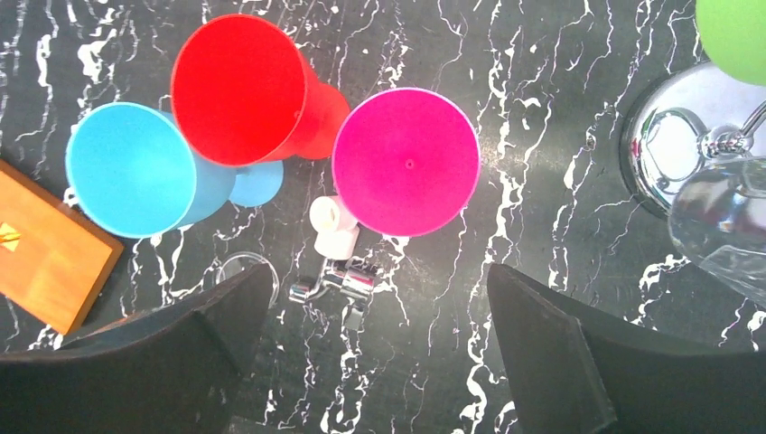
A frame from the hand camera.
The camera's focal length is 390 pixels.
Sweeping your gaze up the frame from its lower edge, which would you notice first, the blue cup @ 150,187 or the red cup @ 259,113?
=> The blue cup
Suppose you trimmed away the right half of the picture. Would most of the red cup @ 259,113 remain?
=> Yes
Panning which way, right or left, would be a mistake if you want the red cup @ 259,113 centred in the shot?
=> Right
